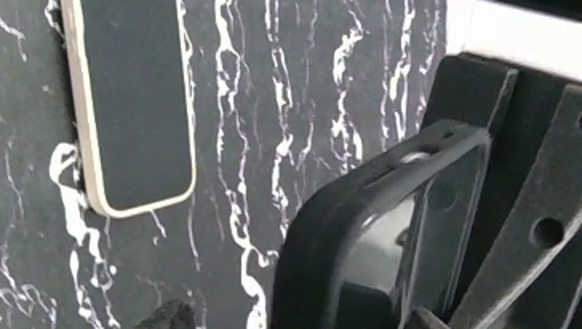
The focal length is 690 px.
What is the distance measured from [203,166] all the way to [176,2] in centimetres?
10.1

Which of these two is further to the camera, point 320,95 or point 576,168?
point 320,95

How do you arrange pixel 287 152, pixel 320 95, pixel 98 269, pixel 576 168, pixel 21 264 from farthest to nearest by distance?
1. pixel 320 95
2. pixel 287 152
3. pixel 98 269
4. pixel 21 264
5. pixel 576 168

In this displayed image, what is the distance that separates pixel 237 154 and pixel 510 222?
0.297m

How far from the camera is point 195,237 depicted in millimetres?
435

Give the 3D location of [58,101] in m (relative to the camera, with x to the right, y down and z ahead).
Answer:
(-0.114, -0.030, 0.347)

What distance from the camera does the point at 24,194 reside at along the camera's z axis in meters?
0.331

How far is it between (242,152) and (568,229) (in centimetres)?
31.0

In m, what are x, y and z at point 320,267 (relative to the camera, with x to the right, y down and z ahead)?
(0.005, 0.017, 0.115)

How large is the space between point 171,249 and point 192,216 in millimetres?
27

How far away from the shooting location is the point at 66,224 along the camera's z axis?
0.351 meters

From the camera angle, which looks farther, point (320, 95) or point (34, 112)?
point (320, 95)

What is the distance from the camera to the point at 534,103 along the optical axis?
0.205 metres

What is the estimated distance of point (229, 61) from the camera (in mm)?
460

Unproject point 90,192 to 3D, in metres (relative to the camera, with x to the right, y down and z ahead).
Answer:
(-0.103, 0.015, 0.357)

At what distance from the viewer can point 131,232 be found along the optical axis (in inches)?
15.30

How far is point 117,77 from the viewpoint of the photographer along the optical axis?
36.2 centimetres

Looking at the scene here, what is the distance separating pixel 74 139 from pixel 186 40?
0.105 m

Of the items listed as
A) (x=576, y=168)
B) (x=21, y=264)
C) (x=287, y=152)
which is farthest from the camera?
(x=287, y=152)

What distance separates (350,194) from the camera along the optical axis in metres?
0.125

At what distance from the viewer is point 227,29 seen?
45.8 cm

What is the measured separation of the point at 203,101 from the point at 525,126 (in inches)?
10.54
